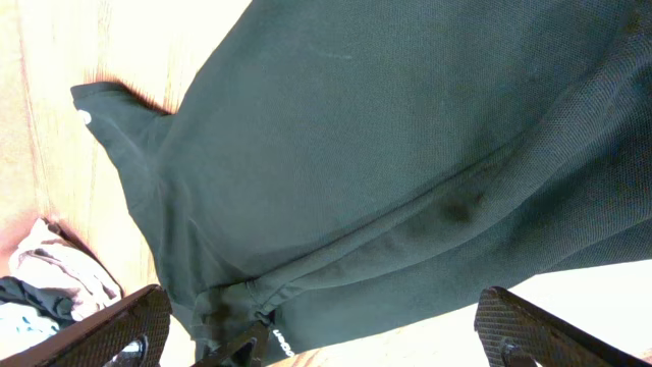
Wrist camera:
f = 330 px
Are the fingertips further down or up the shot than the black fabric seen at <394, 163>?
Down.
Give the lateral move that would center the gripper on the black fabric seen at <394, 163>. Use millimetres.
47 mm right.
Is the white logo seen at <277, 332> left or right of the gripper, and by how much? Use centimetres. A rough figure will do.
5 cm left.
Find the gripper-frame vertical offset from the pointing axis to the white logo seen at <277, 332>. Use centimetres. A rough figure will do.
22 cm down.
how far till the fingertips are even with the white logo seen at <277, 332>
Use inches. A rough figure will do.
~7 in.
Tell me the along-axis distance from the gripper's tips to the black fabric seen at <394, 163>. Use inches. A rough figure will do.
~5 in.
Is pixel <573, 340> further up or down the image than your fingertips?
Down.
